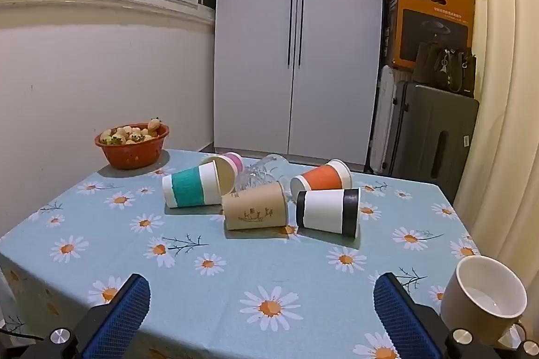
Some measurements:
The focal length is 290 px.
Would the teal-banded paper cup at pixel <189, 187> make it through a 30 millimeters-wide passage? Answer yes or no.
no
Is the orange cup at pixel <334, 174> or is the white mug the farther one from the camera?
the orange cup
Let me know the depth of the teal-banded paper cup at pixel <189, 187>. Answer in millimetres.
444 millimeters
In three-dimensional space, how far apart are the white mug at pixel <484, 296> and the teal-banded paper cup at pixel <189, 187>? Answer in millimetres.
455 millimeters
